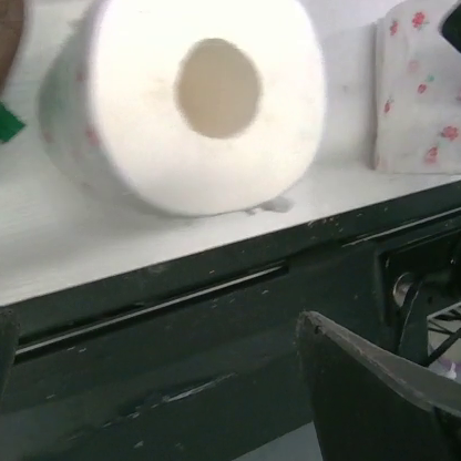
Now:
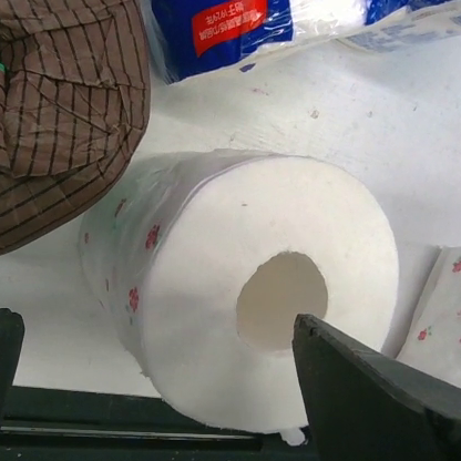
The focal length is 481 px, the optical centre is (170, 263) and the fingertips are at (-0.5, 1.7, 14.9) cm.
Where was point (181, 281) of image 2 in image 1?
[121, 98]
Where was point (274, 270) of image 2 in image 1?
[199, 65]
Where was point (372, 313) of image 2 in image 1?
[303, 71]
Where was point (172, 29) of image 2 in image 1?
out of view
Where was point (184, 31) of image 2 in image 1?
out of view
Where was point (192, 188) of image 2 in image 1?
[93, 15]
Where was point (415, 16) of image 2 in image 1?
out of view
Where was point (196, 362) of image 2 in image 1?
[169, 166]
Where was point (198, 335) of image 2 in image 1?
[158, 141]
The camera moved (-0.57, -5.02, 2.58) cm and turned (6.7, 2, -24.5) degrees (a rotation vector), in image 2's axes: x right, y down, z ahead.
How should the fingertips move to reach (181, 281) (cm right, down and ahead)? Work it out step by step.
In image 1: (121, 98)
Lens distortion: small
Without the rotation = (121, 98) rotated by (-6.7, -2, 24.5) degrees = (165, 148)
Shift in y = 148 - 281 = -133 px
Pixels from centre = 148 - 263 = -115 px
Depth = (focal length * move down - pixels from centre * move ahead) / shift = (481 * (-5.02) - (-115) * 2.58) / (-133) = (-2414.62 - (-296.7)) / (-133) = -2117.92 / (-133) = 15.9 cm
Right of the camera = (x - centre x) * depth / focal length = (181 - 170) * 15.9 / 481 = 0.4 cm
Down from the camera = (y - centre y) * depth / focal length = (281 - 263) * 15.9 / 481 = 0.6 cm
From the fingertips = (right, down, depth) - fingertips = (0.4, 0.6, 15.9) - (-0.5, 1.7, 14.9) = (0.9, -1.1, 1.0) cm
Between the fingers? maybe
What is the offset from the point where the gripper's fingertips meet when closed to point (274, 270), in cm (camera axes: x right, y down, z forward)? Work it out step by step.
In image 1: (199, 65)
Lens distortion: small
Without the rotation = (199, 65) rotated by (-6.7, -2, 24.5) degrees = (247, 152)
Shift in y = 152 - 270 = -118 px
Pixels from centre = 152 - 263 = -111 px
Depth = (focal length * move down - pixels from centre * move ahead) / shift = (481 * (-5.02) - (-111) * 2.58) / (-118) = (-2414.62 - (-286.38)) / (-118) = -2128.24 / (-118) = 18.0 cm
Right of the camera = (x - centre x) * depth / focal length = (274 - 170) * 18.0 / 481 = 3.9 cm
Down from the camera = (y - centre y) * depth / focal length = (270 - 263) * 18.0 / 481 = 0.3 cm
From the fingertips = (right, down, depth) - fingertips = (3.9, 0.3, 18.0) - (-0.5, 1.7, 14.9) = (4.4, -1.4, 3.1) cm
Between the fingers? no
